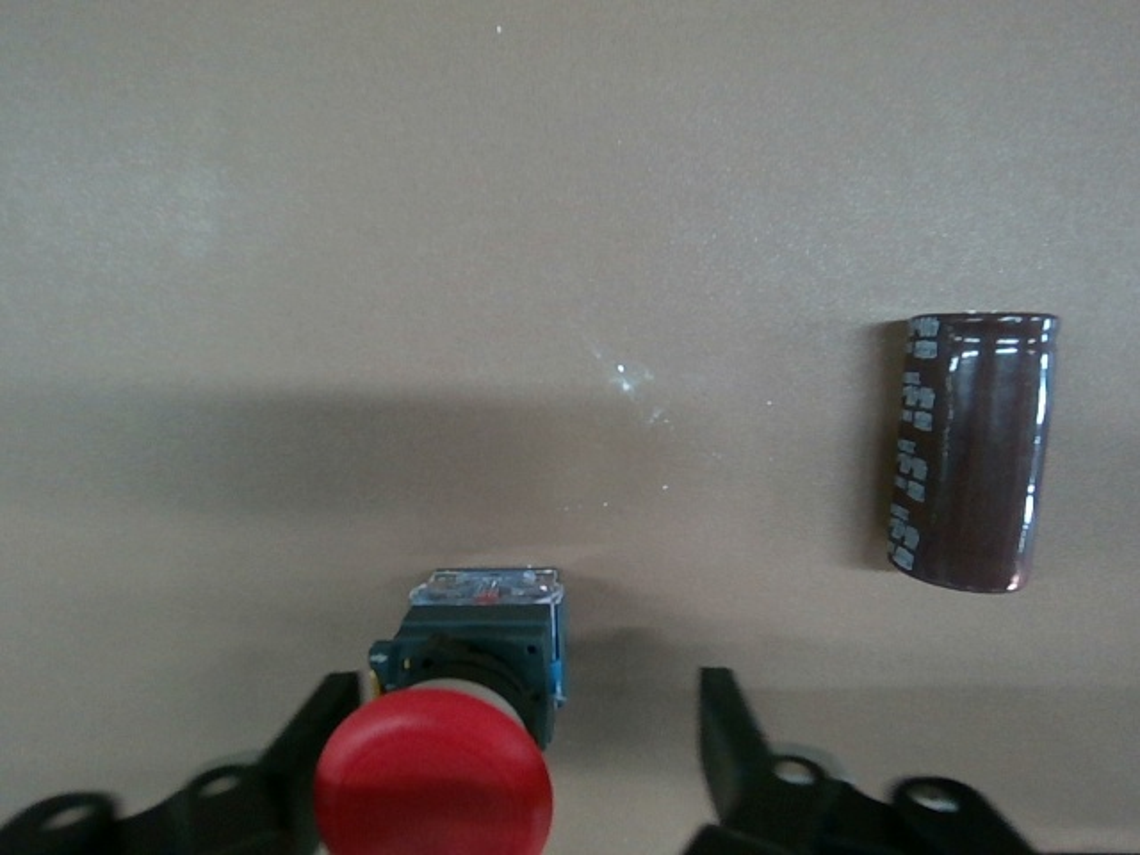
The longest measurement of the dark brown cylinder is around 6.2 cm.
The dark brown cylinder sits 15.1 cm from the camera.
